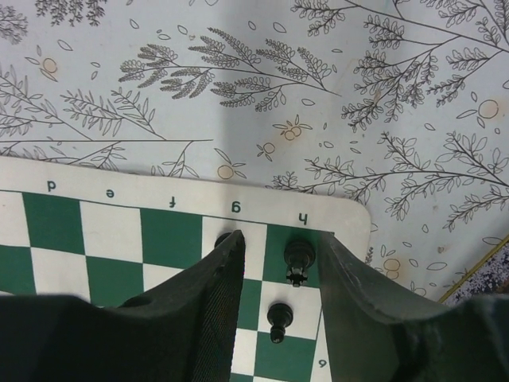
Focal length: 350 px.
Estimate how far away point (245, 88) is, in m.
0.173
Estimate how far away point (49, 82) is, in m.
0.182
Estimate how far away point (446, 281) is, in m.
0.193
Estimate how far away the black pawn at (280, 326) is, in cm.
21.0
